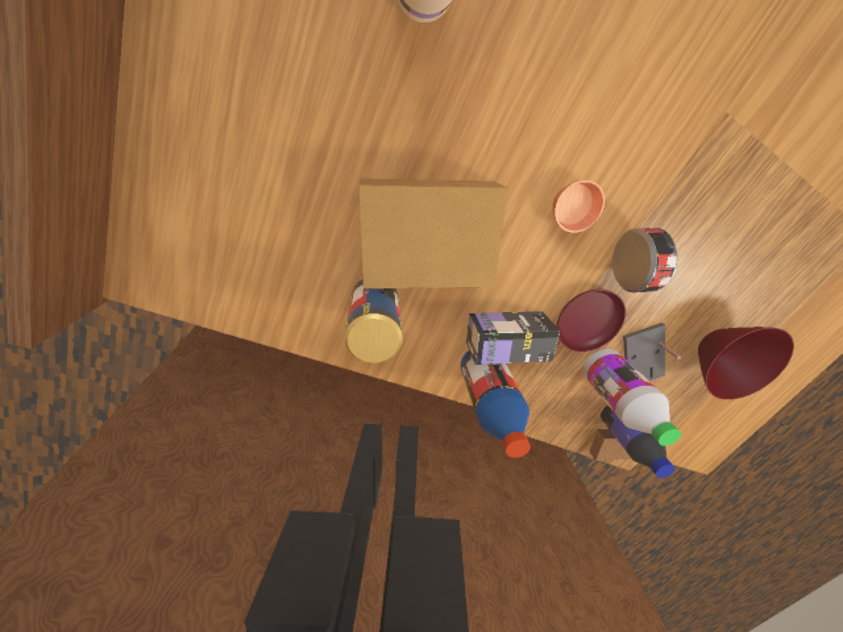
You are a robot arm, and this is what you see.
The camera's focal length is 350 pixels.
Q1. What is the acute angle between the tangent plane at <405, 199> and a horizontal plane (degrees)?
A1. 0

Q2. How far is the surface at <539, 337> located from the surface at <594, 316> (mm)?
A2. 127

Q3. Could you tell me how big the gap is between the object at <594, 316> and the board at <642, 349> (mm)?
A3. 31

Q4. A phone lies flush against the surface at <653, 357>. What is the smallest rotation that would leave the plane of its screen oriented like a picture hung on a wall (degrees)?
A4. 88

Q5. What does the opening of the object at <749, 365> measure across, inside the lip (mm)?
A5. 134

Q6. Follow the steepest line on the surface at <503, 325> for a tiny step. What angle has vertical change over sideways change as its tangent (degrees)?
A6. 89

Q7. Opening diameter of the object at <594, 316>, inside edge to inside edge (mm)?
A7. 104

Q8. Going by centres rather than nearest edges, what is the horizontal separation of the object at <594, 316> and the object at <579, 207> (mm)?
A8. 184

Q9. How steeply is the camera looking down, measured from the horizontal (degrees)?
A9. 62

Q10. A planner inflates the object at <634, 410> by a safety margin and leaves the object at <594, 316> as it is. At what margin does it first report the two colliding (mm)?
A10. 23

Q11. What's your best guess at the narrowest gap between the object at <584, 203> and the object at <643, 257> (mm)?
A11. 49

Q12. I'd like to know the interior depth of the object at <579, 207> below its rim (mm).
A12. 18

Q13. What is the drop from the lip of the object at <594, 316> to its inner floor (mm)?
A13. 13

